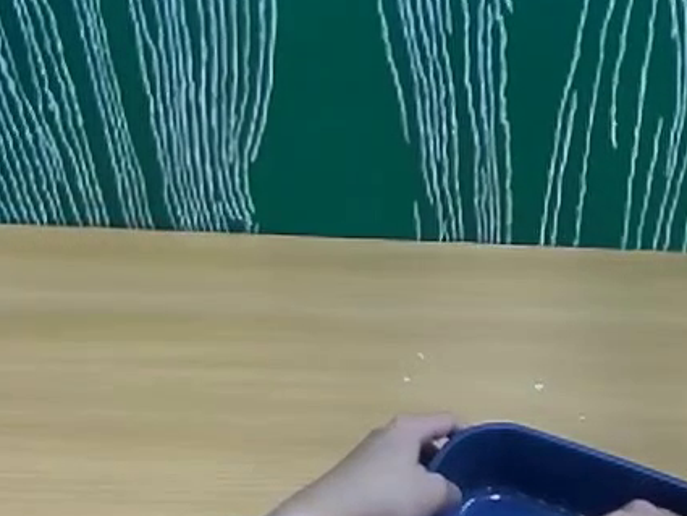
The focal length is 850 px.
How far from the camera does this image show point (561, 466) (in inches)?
22.47

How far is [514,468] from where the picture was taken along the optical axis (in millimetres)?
582

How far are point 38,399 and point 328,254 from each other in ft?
1.00

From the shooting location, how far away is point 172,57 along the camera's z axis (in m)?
0.82

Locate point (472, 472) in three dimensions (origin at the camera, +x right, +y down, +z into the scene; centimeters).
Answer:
(9.1, 15.1, 58.7)

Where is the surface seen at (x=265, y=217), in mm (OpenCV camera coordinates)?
(-80, -41, 917)

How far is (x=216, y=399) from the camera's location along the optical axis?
0.72 meters

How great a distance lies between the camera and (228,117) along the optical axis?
85.7 cm

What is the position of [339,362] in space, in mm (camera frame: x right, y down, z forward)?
(-3, 92, 757)

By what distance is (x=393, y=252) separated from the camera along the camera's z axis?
0.88 metres

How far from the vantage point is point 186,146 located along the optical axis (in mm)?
879

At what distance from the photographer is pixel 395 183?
87.1 cm

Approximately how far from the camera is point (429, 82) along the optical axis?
2.620 ft
